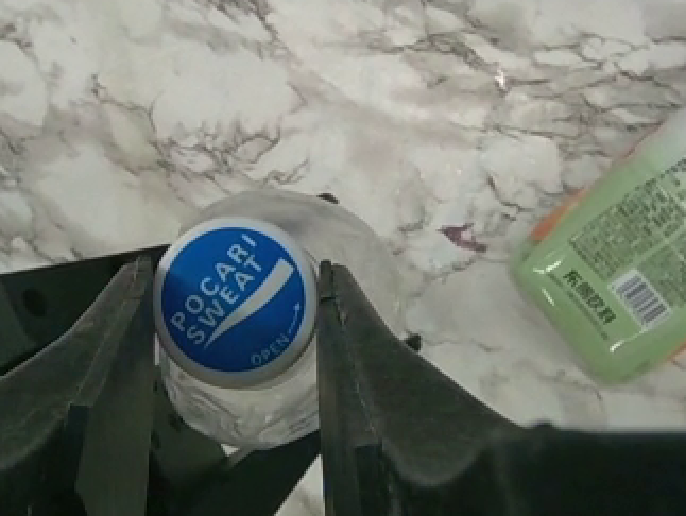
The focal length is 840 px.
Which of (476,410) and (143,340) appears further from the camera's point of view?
(143,340)

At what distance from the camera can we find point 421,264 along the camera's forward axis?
47.9cm

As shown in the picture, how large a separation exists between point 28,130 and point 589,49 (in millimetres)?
380

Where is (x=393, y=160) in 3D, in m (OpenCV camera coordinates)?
(0.029, -0.057, 0.482)

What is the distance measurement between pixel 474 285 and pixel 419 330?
1.60 inches

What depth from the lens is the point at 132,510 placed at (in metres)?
0.102

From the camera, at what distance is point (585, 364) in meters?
0.378

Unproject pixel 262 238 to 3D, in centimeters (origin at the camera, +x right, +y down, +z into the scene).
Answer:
(-1.4, -0.3, 14.5)

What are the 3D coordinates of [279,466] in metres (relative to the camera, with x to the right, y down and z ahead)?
(-0.018, 0.058, 0.241)

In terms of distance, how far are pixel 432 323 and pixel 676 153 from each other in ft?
0.555

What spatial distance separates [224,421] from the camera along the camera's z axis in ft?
0.564

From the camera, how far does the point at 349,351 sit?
0.103 meters

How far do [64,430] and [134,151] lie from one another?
1.595ft

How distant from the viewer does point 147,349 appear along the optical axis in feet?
0.350

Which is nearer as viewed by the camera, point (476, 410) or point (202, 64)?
point (476, 410)

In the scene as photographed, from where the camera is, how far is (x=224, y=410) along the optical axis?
166mm

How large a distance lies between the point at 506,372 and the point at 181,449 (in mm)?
271

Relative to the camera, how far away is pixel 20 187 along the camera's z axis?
1.904ft

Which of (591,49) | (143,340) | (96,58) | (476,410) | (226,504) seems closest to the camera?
(476,410)

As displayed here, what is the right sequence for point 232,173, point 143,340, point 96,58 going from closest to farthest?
point 143,340
point 232,173
point 96,58

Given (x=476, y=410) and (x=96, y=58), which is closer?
(x=476, y=410)

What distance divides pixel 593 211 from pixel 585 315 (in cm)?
4.5

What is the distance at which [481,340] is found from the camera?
18.47 inches
